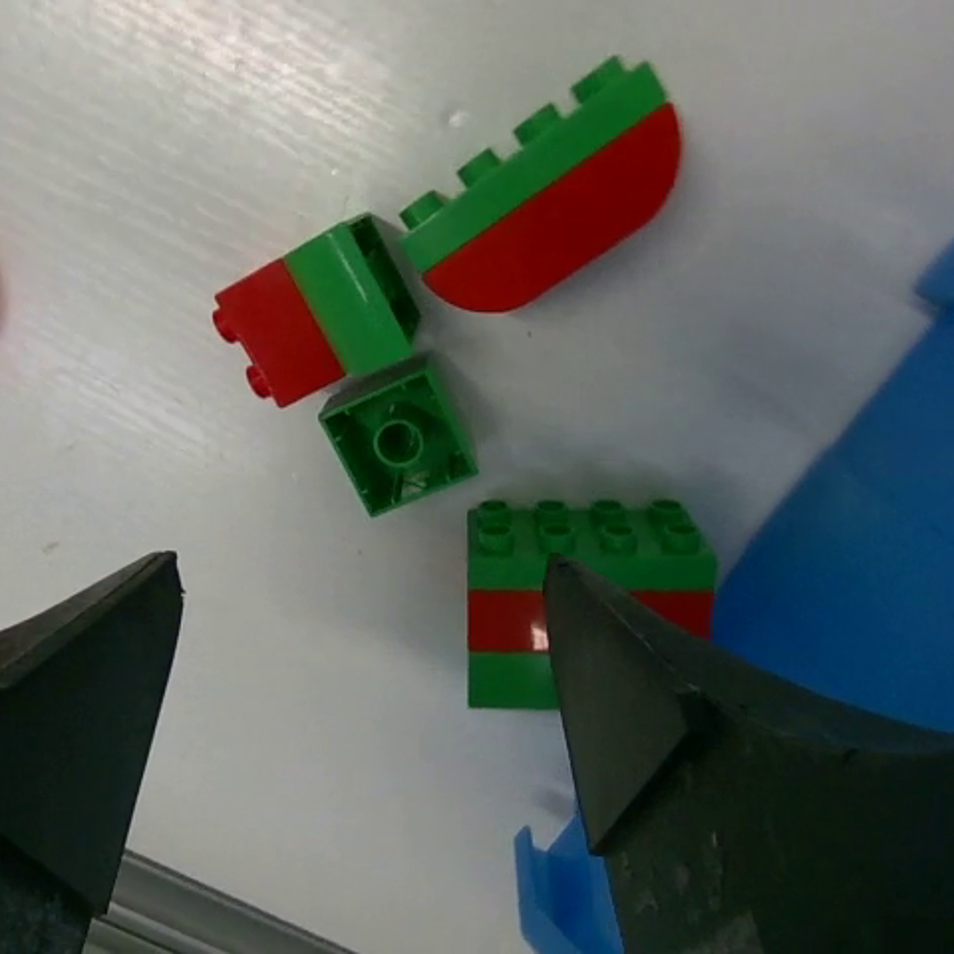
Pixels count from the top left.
In the unaltered camera image, is the green-red-green brick seen at <646, 547> to the left or right of the gripper?
=> Right
Suppose the photo fades out column by column, beginning on the left. Is the green-red-green brick seen at <646, 547> gone before the middle of the picture?
=> No
